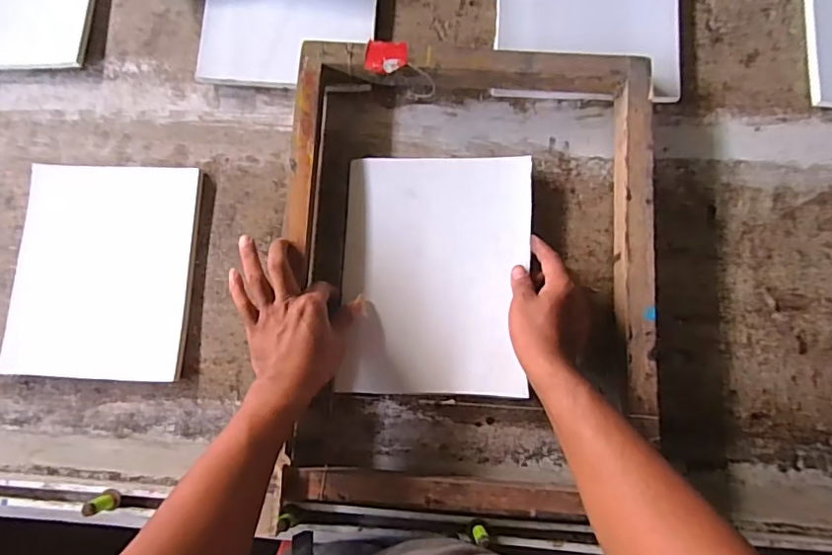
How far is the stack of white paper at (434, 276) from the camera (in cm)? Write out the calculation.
Endpoints: (432, 158), (432, 393)
Actual span: about 26.3 cm
Span in the image = 393 - 158 = 235 px
Focal length: about 550 px
Depth = focal length * actual span / span in the image = 550 * 26.3 / 235 = 61.6 cm
